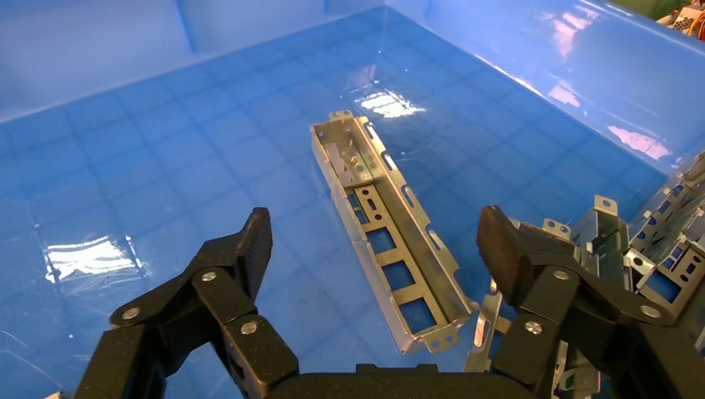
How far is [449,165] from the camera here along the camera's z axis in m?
0.222

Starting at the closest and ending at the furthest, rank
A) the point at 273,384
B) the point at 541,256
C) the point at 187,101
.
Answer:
the point at 273,384 < the point at 541,256 < the point at 187,101

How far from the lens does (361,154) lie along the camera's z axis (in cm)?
20.7

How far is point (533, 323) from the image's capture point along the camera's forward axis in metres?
0.087

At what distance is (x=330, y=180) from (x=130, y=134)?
0.432 feet

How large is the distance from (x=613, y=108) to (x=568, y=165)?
58 millimetres

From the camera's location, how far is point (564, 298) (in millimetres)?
96

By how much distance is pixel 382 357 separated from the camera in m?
0.151

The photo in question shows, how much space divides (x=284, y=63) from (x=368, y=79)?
6.6 cm

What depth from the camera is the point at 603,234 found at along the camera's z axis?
156 mm

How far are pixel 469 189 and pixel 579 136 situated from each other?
0.104 meters

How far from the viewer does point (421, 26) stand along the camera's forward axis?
0.326 metres

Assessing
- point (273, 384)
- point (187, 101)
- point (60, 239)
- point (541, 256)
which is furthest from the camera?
point (187, 101)

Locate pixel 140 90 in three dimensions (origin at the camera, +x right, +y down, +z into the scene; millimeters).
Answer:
(-146, -78, 247)

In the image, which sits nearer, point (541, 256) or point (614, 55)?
point (541, 256)

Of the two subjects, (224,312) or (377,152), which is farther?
(377,152)

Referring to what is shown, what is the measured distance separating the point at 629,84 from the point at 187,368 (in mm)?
297

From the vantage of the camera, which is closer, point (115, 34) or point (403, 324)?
point (403, 324)

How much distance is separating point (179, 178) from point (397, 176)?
4.78 inches

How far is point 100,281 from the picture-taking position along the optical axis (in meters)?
0.164

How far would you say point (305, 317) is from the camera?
159 millimetres

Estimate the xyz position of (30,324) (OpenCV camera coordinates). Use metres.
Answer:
(-0.135, 0.051, 0.151)

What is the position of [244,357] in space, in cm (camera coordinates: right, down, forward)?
(-2.4, 3.3, 7.8)
